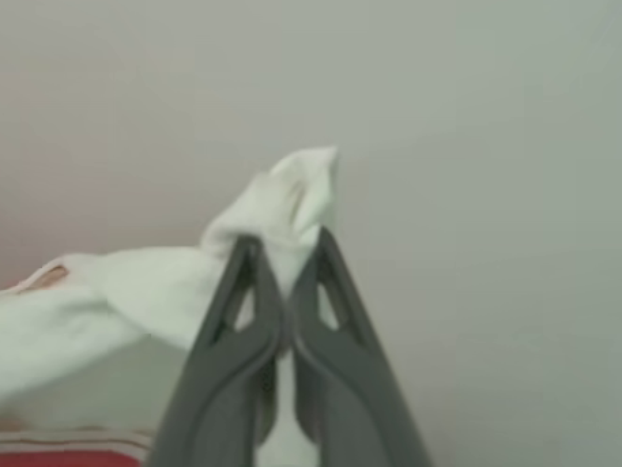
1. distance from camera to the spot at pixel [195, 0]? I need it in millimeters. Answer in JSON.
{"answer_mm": 268}
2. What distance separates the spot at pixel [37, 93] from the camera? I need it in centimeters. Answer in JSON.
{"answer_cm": 30.3}
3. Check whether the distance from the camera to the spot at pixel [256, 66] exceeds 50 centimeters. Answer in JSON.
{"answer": false}
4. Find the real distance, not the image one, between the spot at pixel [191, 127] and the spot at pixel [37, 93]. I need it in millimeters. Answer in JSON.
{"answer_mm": 75}
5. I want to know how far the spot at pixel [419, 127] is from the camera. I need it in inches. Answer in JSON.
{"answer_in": 11.5}
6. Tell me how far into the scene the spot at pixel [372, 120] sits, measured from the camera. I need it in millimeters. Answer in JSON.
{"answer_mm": 293}
